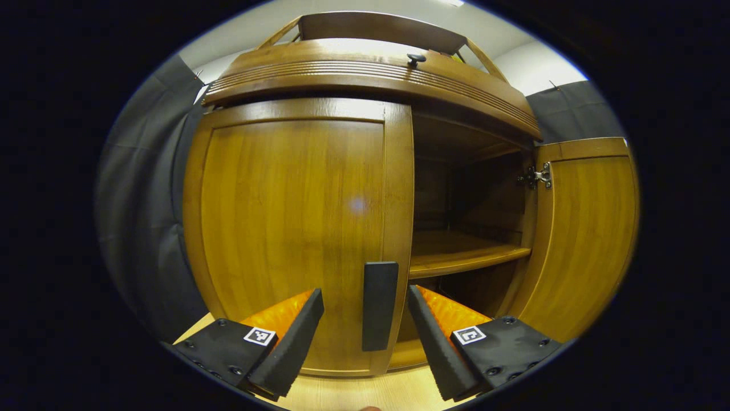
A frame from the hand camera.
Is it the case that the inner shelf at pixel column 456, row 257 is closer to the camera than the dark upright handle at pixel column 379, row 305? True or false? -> false
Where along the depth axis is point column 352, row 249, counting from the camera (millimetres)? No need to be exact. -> 196
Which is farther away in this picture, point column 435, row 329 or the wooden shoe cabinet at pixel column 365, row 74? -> wooden shoe cabinet at pixel column 365, row 74
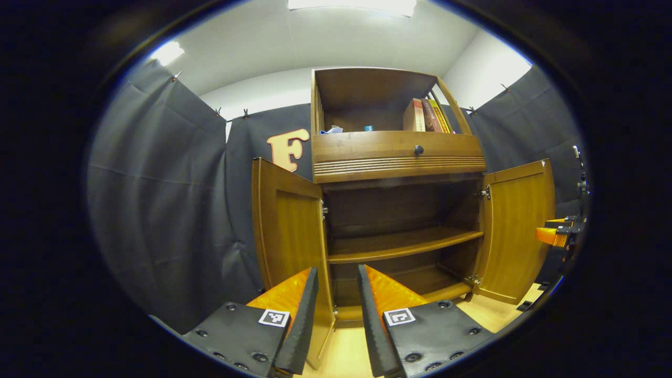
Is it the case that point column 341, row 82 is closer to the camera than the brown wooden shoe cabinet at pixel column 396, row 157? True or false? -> false
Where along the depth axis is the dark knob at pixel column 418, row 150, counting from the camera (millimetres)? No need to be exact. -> 427
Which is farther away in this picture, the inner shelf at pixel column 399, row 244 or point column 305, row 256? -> inner shelf at pixel column 399, row 244
